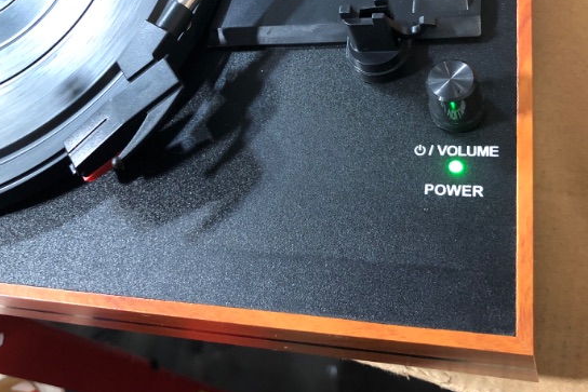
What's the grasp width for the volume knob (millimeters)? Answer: 19mm
